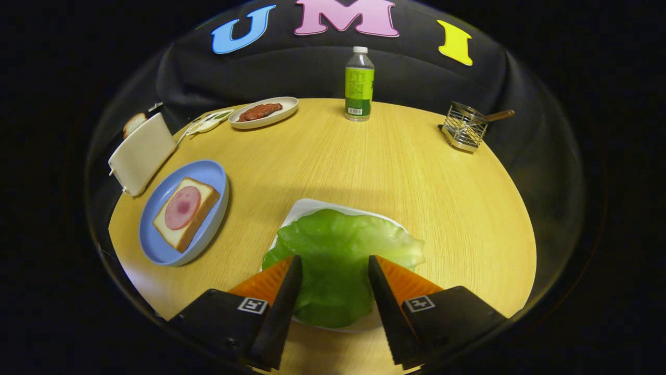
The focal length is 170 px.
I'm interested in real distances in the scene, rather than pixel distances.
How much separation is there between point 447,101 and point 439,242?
661 mm

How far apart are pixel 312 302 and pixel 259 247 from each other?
0.09m

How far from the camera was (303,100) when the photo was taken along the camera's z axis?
0.50 metres

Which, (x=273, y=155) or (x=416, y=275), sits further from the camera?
(x=273, y=155)

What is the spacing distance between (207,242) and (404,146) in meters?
0.35

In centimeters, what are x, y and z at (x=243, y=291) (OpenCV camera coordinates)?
(-5.9, 7.0, 7.8)

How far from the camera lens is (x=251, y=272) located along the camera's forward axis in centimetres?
14.3

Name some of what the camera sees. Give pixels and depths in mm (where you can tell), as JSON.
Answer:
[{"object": "toaster", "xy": [140, 153]}, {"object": "lettuce leaf", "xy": [338, 255], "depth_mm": 138}, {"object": "blue plate", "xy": [208, 171], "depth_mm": 220}, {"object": "ham slice", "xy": [182, 207]}]

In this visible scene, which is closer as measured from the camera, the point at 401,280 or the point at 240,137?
the point at 401,280

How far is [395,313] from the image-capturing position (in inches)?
2.51

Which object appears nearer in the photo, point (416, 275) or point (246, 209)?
point (416, 275)

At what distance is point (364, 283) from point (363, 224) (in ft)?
0.21

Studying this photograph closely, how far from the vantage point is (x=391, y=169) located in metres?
0.24

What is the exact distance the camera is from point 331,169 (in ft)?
0.80

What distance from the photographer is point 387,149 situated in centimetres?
28.2

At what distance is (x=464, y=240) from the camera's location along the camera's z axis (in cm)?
16.1

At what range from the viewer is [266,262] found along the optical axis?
13.6 cm

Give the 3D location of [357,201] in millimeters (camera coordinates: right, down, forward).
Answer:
(24, 10, 204)
